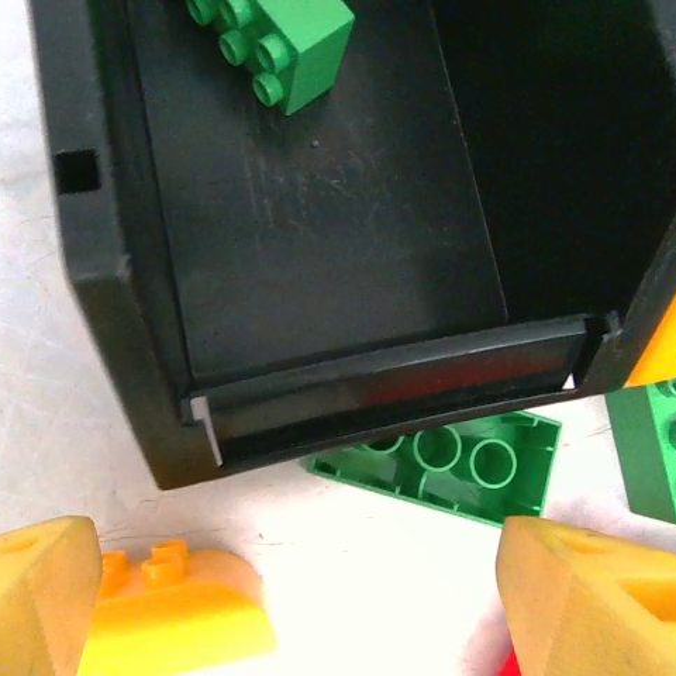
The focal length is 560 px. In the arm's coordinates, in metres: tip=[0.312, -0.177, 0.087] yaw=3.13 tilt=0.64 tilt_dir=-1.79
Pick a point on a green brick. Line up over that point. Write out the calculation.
Green brick: pixel (482, 471)
Spot straight below the gripper: (263, 503)
Offset right in the image ≈ 0.060 m
Offset up in the image ≈ 0.009 m
Image right, in the arm's axes = (cos(yaw), sin(yaw)) = (cos(3.13), sin(3.13)) = (-1.000, 0.012)
Image up, in the arm's axes = (-sin(yaw), cos(yaw)) = (-0.012, -1.000)
Move = offset right × image right + offset up × image up = 0.060 × (-1.000, 0.012) + 0.009 × (-0.012, -1.000) = (-0.060, -0.008) m
Target = tip + move = (0.312, -0.177) + (-0.060, -0.008) = (0.252, -0.185) m
Length of the move = √((-0.060)² + (-0.008)²) = 0.061 m
Lined up already (within 0.02 m)? 0.061 ≥ 0.02, so no
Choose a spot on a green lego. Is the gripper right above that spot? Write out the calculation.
Green lego: pixel (289, 42)
Spot straight below the gripper: (263, 503)
Offset right in the image ≈ 0.004 m
Offset up in the image ≈ 0.118 m
Image right, in the arm's axes = (cos(yaw), sin(yaw)) = (cos(3.13), sin(3.13)) = (-1.000, 0.012)
Image up, in the arm's axes = (-sin(yaw), cos(yaw)) = (-0.012, -1.000)
Move = offset right × image right + offset up × image up = 0.004 × (-1.000, 0.012) + 0.118 × (-0.012, -1.000) = (-0.005, -0.118) m
Target = tip + move = (0.312, -0.177) + (-0.005, -0.118) = (0.307, -0.295) m
Length of the move = √((-0.005)² + (-0.118)²) = 0.118 m
Lined up (within 0.02 m)? 0.118 ≥ 0.02, so no
